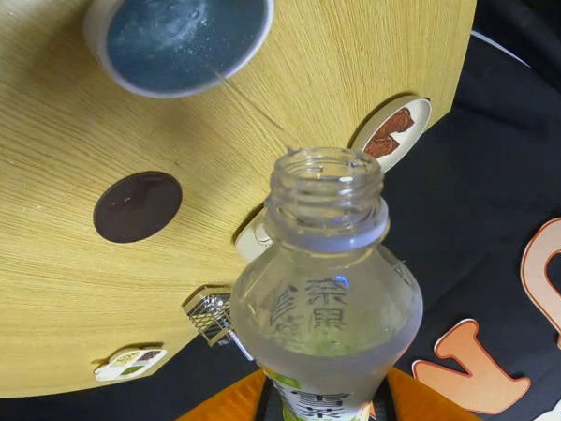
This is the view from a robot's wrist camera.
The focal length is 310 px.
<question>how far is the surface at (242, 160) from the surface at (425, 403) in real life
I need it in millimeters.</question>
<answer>327</answer>
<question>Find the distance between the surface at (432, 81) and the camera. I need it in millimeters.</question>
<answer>450</answer>
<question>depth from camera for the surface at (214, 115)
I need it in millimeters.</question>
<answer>278</answer>
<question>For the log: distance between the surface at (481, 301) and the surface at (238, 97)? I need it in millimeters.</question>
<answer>634</answer>
